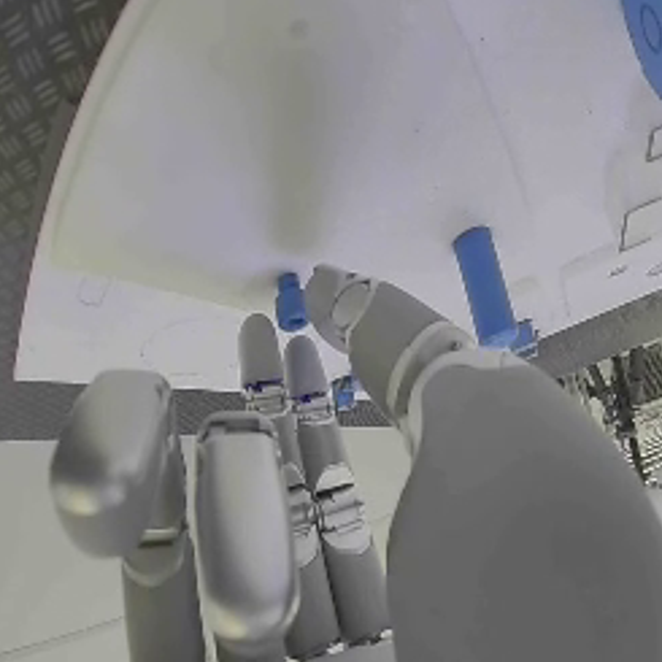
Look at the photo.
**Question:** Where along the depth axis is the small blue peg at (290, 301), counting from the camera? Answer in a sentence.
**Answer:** The camera is 13.7 centimeters from the small blue peg at (290, 301).

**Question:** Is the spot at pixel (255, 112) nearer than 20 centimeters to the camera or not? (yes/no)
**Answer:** Yes

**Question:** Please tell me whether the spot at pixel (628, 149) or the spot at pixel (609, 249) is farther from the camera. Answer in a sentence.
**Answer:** The more distant is the spot at pixel (609, 249).

